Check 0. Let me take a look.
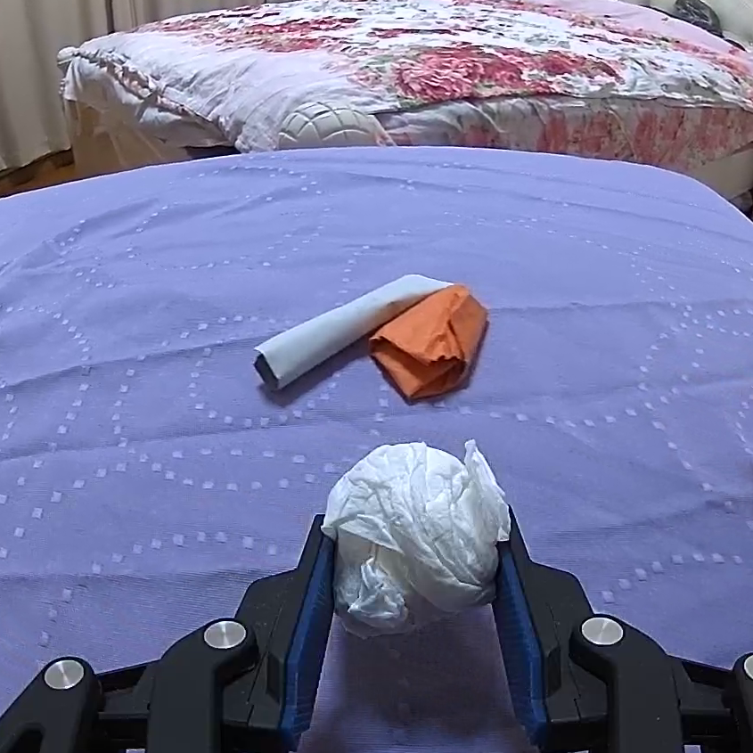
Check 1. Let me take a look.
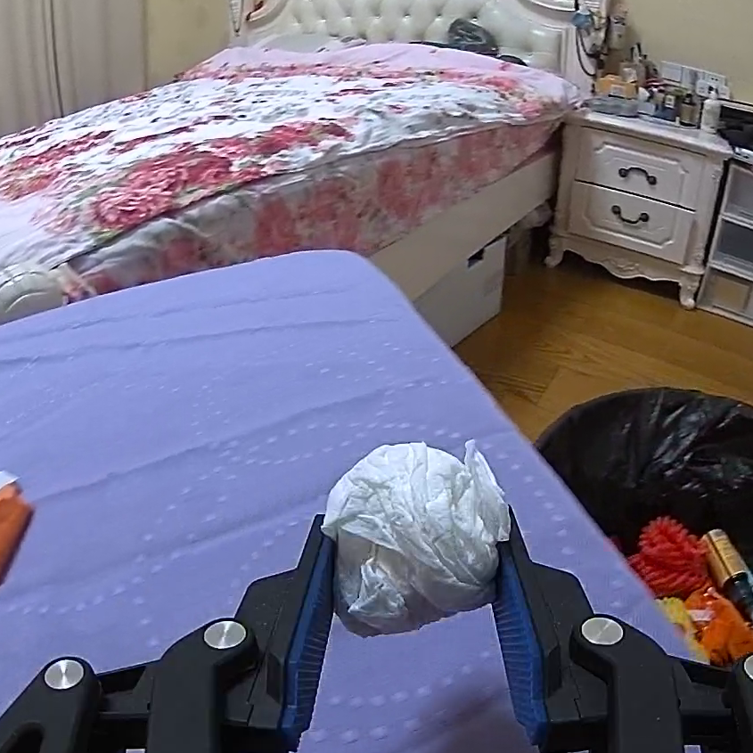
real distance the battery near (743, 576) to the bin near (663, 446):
12 cm.
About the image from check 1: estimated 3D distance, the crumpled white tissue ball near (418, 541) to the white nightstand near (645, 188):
171 cm.
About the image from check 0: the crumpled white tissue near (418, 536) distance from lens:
10 cm.
